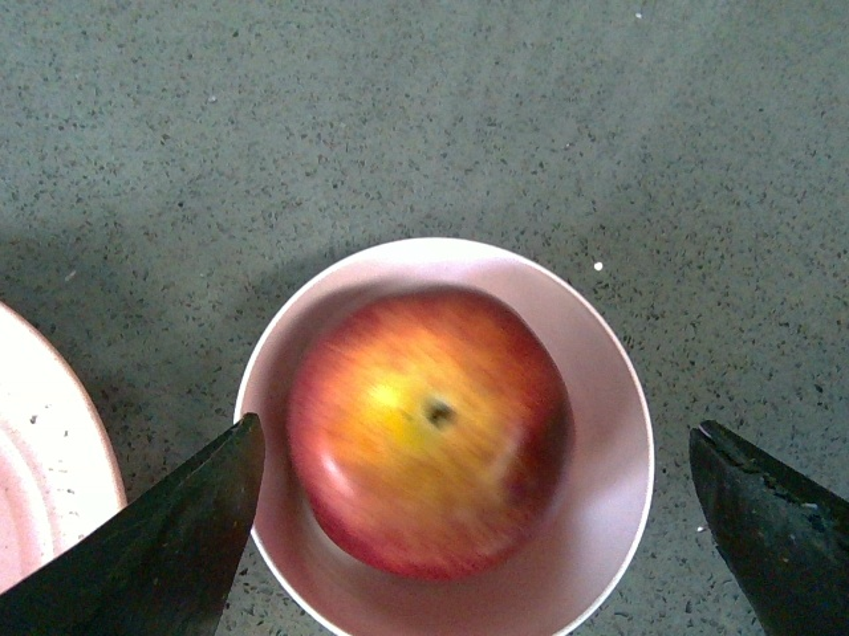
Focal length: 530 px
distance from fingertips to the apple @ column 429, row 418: 0.016 meters
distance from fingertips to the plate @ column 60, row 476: 0.135 meters
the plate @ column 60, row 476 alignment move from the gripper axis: left: 0.119 meters, down: 0.050 meters
